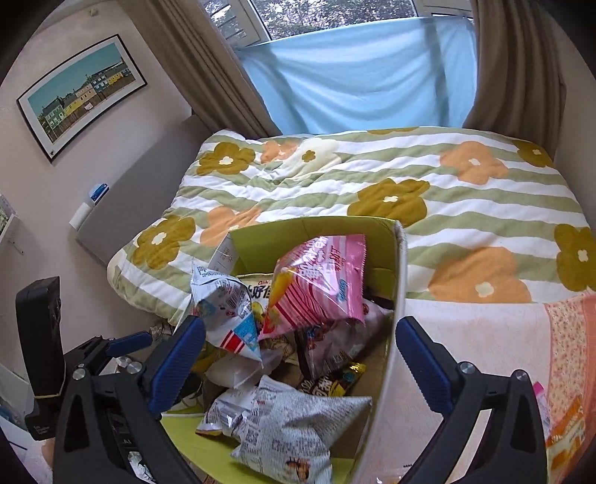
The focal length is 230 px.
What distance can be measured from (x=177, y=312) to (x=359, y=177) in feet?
2.365

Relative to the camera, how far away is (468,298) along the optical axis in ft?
1.164

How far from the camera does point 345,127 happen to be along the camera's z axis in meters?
1.062

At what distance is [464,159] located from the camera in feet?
1.822

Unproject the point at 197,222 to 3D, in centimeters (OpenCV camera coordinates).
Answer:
(-36.5, -11.5, 77.4)

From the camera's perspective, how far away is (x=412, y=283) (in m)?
0.413

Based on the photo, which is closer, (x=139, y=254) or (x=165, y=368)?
(x=165, y=368)

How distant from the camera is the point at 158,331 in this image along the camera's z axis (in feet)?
2.547

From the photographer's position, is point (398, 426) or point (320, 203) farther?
point (320, 203)

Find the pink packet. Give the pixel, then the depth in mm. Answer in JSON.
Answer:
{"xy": [320, 283], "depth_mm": 174}

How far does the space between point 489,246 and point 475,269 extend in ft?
0.252

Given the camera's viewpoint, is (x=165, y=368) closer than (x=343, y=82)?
Yes

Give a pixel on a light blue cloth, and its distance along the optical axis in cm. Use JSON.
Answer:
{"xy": [354, 82], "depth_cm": 85.9}

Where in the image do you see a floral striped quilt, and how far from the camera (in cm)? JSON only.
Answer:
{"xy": [409, 193], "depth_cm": 56.5}

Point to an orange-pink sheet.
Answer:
[503,335]

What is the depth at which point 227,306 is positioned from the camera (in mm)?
206

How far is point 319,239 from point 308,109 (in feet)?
3.741

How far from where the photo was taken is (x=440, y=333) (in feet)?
0.707

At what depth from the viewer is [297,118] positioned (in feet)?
3.700

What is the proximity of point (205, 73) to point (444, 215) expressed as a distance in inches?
53.94

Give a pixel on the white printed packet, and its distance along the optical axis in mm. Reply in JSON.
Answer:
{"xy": [294, 428], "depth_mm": 125}

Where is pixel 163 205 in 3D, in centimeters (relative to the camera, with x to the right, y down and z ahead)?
(-60.8, -22.0, 89.1)
